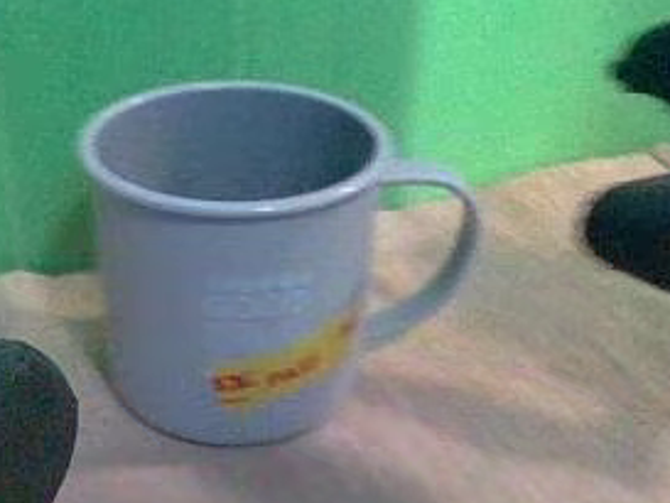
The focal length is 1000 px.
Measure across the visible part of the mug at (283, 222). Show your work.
Actual size ≈ 10.4 cm
Edge pixels: (266, 85), (311, 431)
Apparent size = √((311 − 266)² + (431 − 85)²) = 349 px
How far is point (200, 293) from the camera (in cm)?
25.6
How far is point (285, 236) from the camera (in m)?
0.25
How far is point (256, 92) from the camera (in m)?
0.30
